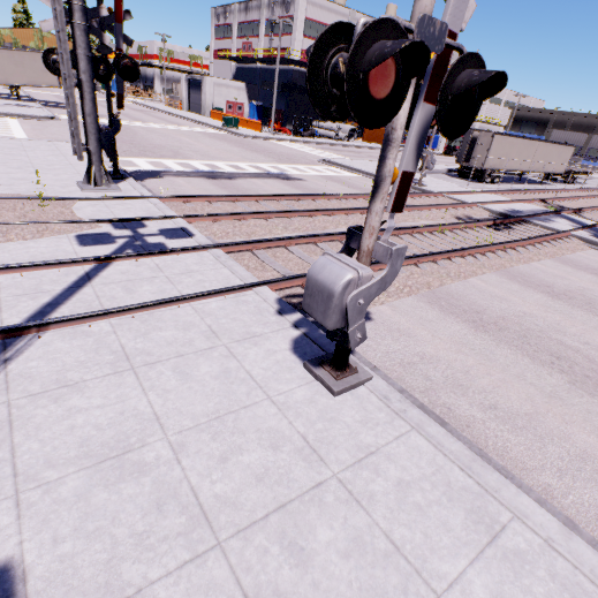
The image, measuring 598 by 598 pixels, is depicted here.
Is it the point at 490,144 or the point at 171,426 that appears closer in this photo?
the point at 171,426

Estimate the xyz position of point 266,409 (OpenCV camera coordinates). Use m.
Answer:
(-0.38, 1.31, 4.32)

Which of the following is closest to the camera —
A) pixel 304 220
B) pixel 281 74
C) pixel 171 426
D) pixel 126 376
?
pixel 171 426

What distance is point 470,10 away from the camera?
3768 millimetres

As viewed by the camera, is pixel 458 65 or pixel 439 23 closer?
pixel 439 23

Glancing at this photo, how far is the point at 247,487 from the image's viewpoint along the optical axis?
134 inches

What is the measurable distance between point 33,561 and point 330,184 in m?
19.2

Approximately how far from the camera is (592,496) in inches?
164

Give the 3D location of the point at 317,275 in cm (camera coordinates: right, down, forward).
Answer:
(21, -25, 409)

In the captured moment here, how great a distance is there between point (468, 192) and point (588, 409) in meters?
19.0

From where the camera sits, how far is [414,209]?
1615 cm

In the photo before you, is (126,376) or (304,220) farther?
(304,220)

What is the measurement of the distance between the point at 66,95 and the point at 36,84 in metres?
31.6

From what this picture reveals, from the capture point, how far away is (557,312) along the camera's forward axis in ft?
28.6

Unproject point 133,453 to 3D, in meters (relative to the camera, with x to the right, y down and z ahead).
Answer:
(-1.62, 1.51, 3.57)

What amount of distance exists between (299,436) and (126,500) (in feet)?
5.73

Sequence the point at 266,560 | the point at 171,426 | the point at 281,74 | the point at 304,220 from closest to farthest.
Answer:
the point at 266,560 < the point at 171,426 < the point at 304,220 < the point at 281,74

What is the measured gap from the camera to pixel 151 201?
11.3 metres

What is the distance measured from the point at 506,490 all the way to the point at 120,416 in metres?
4.12

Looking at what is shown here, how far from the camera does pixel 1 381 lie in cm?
416

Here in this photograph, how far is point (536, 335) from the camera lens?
7522 mm

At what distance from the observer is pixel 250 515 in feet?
10.4

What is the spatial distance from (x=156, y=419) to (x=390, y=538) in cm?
260
